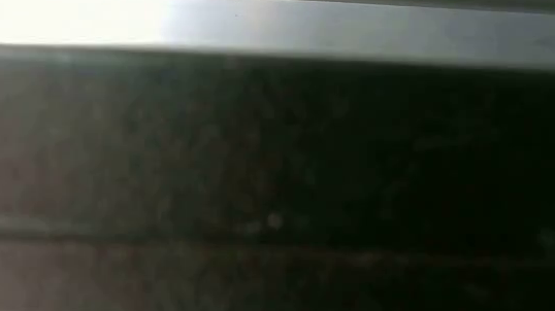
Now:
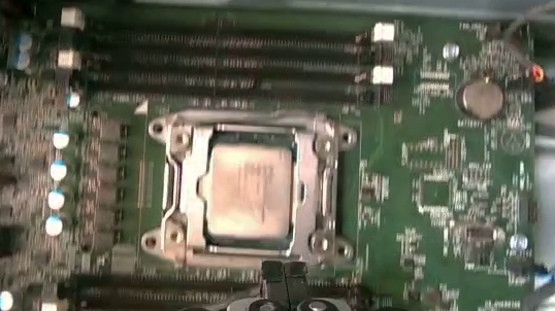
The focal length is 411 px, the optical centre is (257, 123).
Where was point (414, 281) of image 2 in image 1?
out of view
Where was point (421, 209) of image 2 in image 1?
out of view
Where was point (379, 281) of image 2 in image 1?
out of view
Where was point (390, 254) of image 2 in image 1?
out of view
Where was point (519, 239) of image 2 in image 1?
out of view
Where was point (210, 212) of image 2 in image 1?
out of view
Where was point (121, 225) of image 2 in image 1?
out of view
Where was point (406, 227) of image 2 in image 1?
out of view
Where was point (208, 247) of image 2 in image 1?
out of view
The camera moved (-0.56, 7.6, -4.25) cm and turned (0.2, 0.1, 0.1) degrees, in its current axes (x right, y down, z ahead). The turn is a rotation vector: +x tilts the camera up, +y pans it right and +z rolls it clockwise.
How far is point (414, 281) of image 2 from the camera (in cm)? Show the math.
Same point in image 1: out of view, so can't triangulate
Depth by eye ~ 20.0 cm
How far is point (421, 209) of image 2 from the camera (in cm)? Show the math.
Same point in image 1: out of view, so can't triangulate
Depth by eye ~ 20.2 cm
